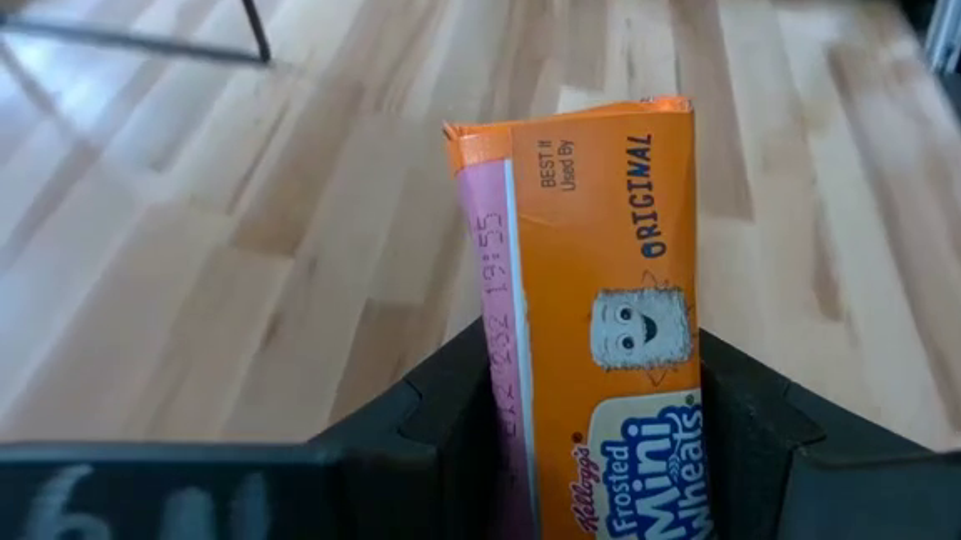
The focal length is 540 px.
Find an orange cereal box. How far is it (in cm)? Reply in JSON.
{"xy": [576, 179], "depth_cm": 7.4}
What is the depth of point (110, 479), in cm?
3.5
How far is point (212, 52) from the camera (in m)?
0.38
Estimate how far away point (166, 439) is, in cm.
23.7
